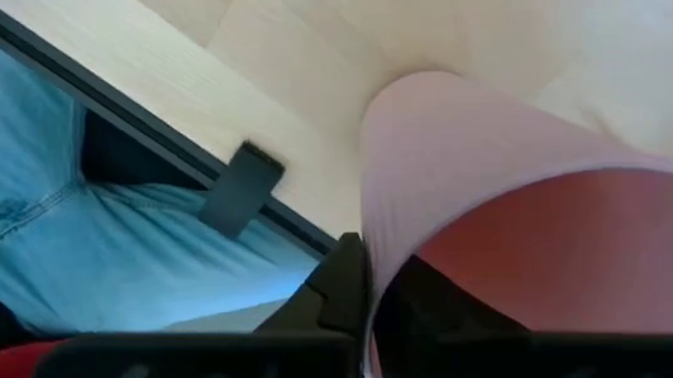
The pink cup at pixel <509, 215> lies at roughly 5.3 in from the camera.
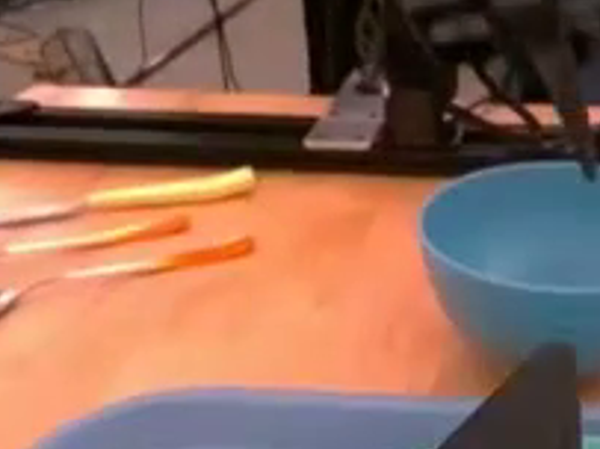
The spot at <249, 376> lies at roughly 19.2 in from the camera.
